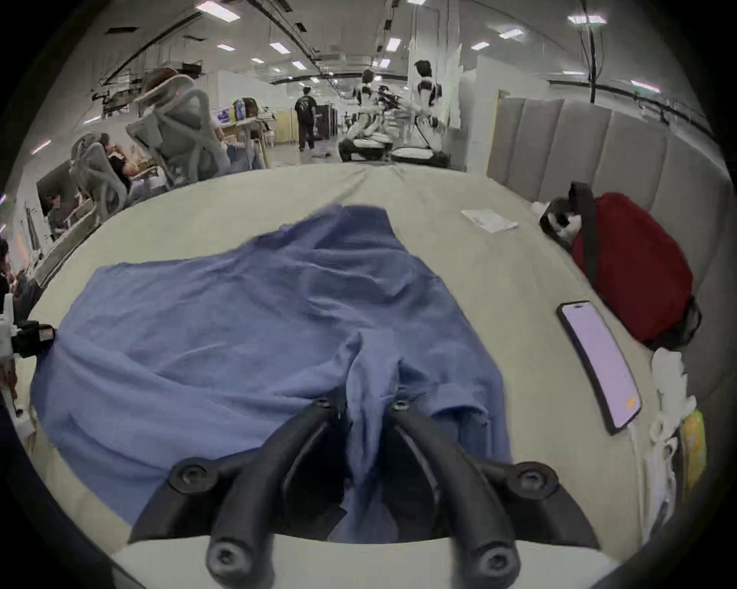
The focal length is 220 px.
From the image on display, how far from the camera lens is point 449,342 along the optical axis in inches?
5.87

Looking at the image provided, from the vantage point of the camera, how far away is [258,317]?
0.166m

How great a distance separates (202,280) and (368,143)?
346.7cm

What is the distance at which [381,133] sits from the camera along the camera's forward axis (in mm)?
2998

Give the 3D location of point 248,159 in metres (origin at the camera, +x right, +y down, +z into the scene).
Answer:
(-0.755, -0.850, 1.063)

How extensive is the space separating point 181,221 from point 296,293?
418mm

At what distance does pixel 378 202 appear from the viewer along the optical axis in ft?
1.223

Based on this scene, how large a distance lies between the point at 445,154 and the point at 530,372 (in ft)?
9.052

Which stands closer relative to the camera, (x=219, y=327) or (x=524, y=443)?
(x=524, y=443)

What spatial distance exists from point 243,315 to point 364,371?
0.120m

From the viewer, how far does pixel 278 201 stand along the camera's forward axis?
15.03 inches

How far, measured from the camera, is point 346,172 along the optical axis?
555 millimetres

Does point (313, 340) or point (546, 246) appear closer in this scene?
point (313, 340)

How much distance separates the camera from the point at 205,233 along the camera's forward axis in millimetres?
294

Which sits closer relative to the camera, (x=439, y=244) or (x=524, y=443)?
(x=524, y=443)

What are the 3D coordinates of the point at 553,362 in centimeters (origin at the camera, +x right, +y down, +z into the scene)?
(16.7, 6.1, 14.6)

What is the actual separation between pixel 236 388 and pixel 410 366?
0.382ft

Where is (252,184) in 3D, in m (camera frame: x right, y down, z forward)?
(-0.321, -0.307, 0.502)

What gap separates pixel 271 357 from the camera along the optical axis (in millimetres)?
142

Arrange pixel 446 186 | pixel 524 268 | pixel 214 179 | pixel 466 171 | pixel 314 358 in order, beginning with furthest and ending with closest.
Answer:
1. pixel 466 171
2. pixel 214 179
3. pixel 446 186
4. pixel 524 268
5. pixel 314 358

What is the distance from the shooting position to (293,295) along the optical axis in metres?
0.179

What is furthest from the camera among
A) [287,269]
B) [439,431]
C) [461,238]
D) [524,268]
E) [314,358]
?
[461,238]

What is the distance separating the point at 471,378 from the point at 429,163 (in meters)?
2.661
